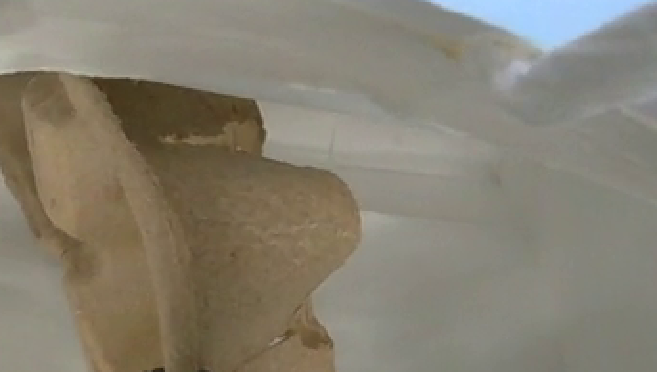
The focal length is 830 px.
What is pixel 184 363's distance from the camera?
129 mm

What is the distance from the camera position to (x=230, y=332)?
0.14 metres

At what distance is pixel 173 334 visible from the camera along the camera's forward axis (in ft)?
0.43

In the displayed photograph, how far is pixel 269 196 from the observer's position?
145mm

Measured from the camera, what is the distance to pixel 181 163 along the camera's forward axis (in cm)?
14.4
